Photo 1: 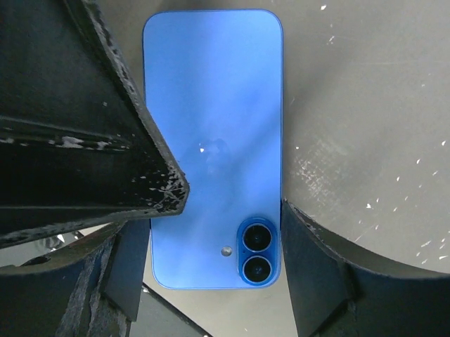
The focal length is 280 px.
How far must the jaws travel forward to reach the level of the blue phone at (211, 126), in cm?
2.7 cm
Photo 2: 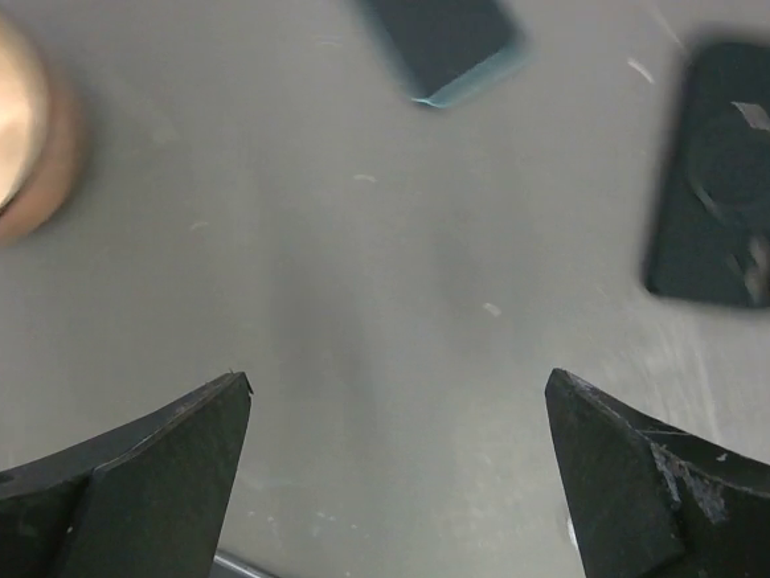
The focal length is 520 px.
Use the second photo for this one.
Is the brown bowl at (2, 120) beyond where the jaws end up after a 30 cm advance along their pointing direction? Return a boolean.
false
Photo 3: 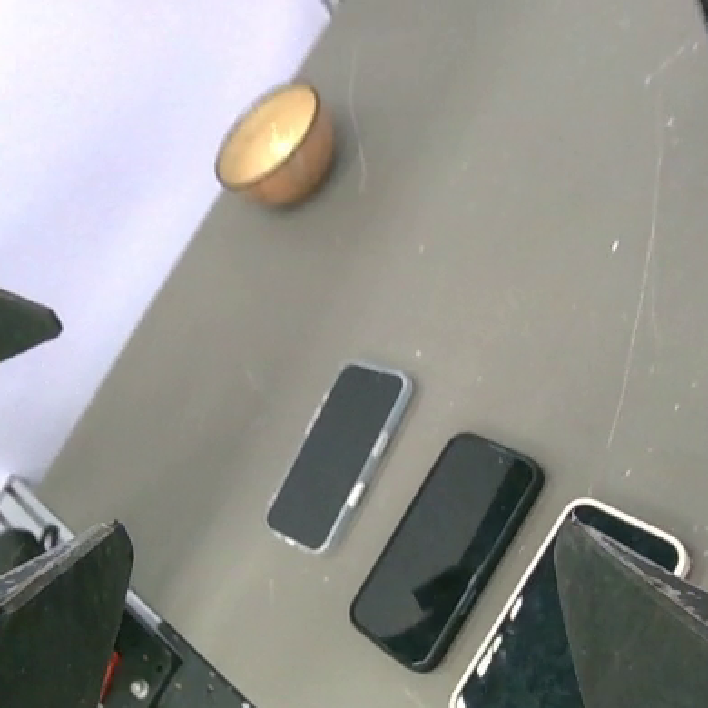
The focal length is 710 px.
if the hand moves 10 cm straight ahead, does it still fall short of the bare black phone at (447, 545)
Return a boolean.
true
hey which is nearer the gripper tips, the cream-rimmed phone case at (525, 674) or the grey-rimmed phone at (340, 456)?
the cream-rimmed phone case
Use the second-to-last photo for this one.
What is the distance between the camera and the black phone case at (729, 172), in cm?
27.7 cm
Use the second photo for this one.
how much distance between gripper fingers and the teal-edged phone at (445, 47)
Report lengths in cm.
23.1 cm
